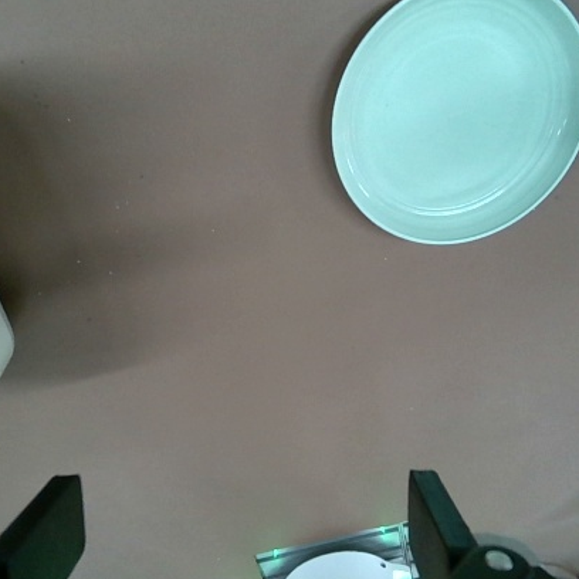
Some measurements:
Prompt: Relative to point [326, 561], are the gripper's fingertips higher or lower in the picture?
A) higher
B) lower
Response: A) higher

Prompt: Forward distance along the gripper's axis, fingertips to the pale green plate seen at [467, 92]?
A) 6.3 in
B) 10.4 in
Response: B) 10.4 in

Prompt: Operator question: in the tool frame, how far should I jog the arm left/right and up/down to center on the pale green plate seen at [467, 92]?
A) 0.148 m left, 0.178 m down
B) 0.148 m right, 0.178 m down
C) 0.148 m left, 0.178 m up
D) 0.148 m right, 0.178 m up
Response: D) 0.148 m right, 0.178 m up

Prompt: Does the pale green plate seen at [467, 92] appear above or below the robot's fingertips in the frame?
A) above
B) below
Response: A) above

